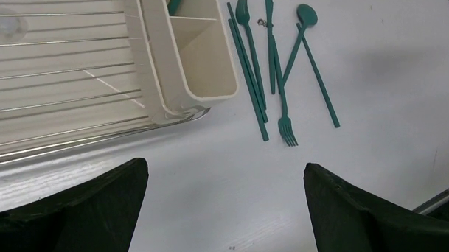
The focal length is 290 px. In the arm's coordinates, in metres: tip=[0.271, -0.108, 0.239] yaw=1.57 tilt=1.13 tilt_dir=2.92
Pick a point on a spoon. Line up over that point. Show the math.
Spoon: pixel (307, 14)
Spot straight below the gripper: (152, 180)
Gap right in the picture ≈ 0.236 m
Gap up in the picture ≈ 0.284 m
Picture right, in the arm's axes = (cos(yaw), sin(yaw)) = (cos(1.57), sin(1.57)) = (0.001, 1.000)
Picture up, in the arm's axes = (-sin(yaw), cos(yaw)) = (-1.000, 0.001)
Move = gap right × picture right + gap up × picture up = 0.236 × (0.001, 1.000) + 0.284 × (-1.000, 0.001) = (-0.284, 0.236) m
Goal = tip + move = (0.271, -0.108) + (-0.284, 0.236) = (-0.013, 0.128) m
Length of the move = √((-0.284)² + 0.236²) = 0.369 m
Lined up already (within 0.02 m)? 0.369 ≥ 0.02, so no
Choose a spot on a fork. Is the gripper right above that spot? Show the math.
Fork: pixel (285, 131)
Spot straight below the gripper: (152, 180)
Gap right in the picture ≈ 0.193 m
Gap up in the picture ≈ 0.079 m
Picture right, in the arm's axes = (cos(yaw), sin(yaw)) = (cos(1.57), sin(1.57)) = (0.001, 1.000)
Picture up, in the arm's axes = (-sin(yaw), cos(yaw)) = (-1.000, 0.001)
Move = gap right × picture right + gap up × picture up = 0.193 × (0.001, 1.000) + 0.079 × (-1.000, 0.001) = (-0.079, 0.193) m
Goal = tip + move = (0.271, -0.108) + (-0.079, 0.193) = (0.192, 0.085) m
Length of the move = √((-0.079)² + 0.193²) = 0.209 m
Lined up (within 0.02 m)? 0.209 ≥ 0.02, so no
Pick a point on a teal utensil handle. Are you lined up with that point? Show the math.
Teal utensil handle: pixel (298, 26)
Spot straight below the gripper: (152, 180)
Gap right in the picture ≈ 0.221 m
Gap up in the picture ≈ 0.259 m
Picture right, in the arm's axes = (cos(yaw), sin(yaw)) = (cos(1.57), sin(1.57)) = (0.001, 1.000)
Picture up, in the arm's axes = (-sin(yaw), cos(yaw)) = (-1.000, 0.001)
Move = gap right × picture right + gap up × picture up = 0.221 × (0.001, 1.000) + 0.259 × (-1.000, 0.001) = (-0.259, 0.221) m
Goal = tip + move = (0.271, -0.108) + (-0.259, 0.221) = (0.012, 0.113) m
Length of the move = √((-0.259)² + 0.221²) = 0.340 m
Lined up (within 0.02 m)? 0.340 ≥ 0.02, so no
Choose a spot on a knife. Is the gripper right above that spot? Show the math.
Knife: pixel (269, 3)
Spot straight below the gripper: (152, 180)
Gap right in the picture ≈ 0.164 m
Gap up in the picture ≈ 0.286 m
Picture right, in the arm's axes = (cos(yaw), sin(yaw)) = (cos(1.57), sin(1.57)) = (0.001, 1.000)
Picture up, in the arm's axes = (-sin(yaw), cos(yaw)) = (-1.000, 0.001)
Move = gap right × picture right + gap up × picture up = 0.164 × (0.001, 1.000) + 0.286 × (-1.000, 0.001) = (-0.286, 0.164) m
Goal = tip + move = (0.271, -0.108) + (-0.286, 0.164) = (-0.015, 0.056) m
Length of the move = √((-0.286)² + 0.164²) = 0.330 m
Lined up (within 0.02 m)? 0.330 ≥ 0.02, so no
